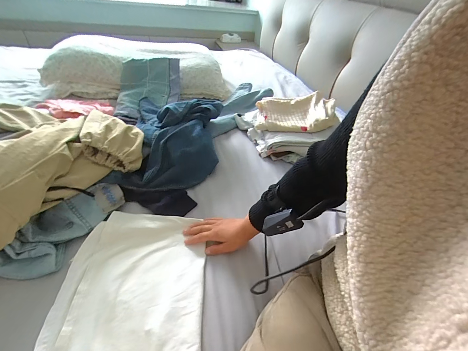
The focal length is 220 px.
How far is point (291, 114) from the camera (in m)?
0.768
